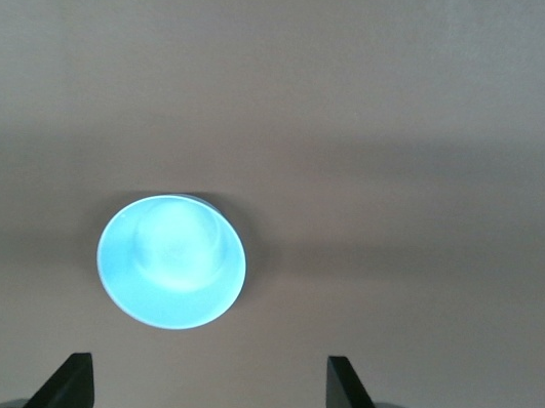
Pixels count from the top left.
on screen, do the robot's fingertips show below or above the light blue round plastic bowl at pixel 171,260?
below
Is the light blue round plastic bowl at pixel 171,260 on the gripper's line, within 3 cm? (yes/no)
no
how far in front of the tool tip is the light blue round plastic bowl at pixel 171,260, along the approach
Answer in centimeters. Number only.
20.6
